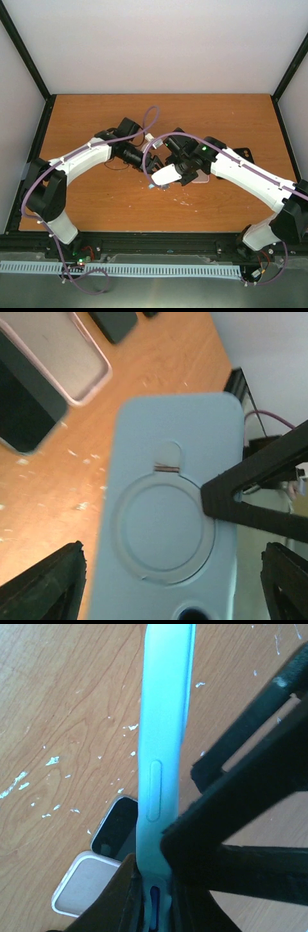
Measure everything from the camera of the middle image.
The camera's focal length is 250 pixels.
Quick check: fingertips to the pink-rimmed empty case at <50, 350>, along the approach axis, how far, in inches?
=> 7.5
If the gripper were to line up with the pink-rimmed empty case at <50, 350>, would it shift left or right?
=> left
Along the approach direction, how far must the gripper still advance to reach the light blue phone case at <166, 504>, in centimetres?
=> 3.7
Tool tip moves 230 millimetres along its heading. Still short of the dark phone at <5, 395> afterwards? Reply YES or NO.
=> NO
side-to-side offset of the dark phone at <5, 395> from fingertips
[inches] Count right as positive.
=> -5.3
